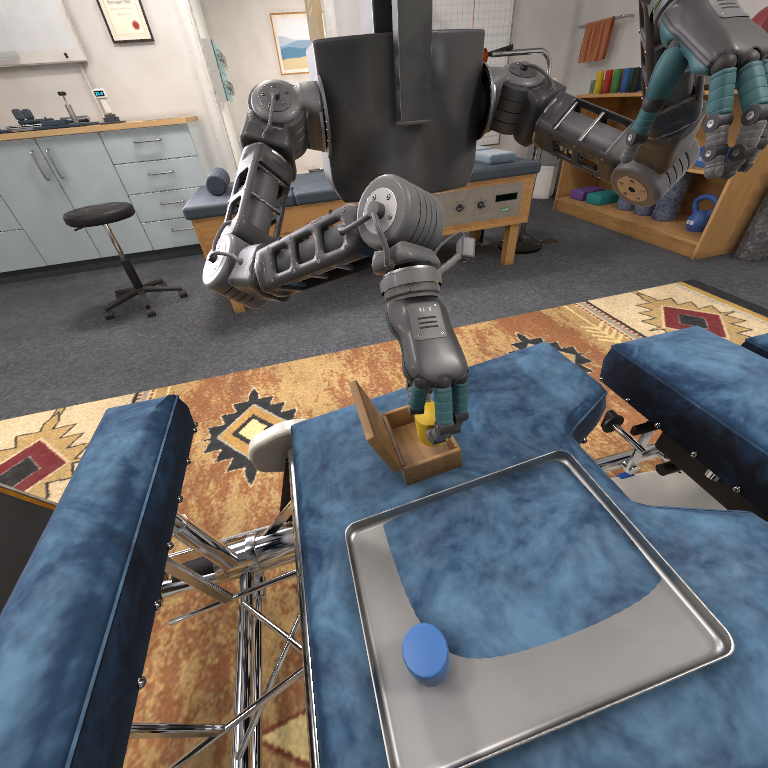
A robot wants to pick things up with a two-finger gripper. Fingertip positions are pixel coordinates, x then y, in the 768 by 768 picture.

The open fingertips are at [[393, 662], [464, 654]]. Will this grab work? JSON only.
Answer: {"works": true}

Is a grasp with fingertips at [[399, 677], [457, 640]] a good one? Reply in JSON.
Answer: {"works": true}

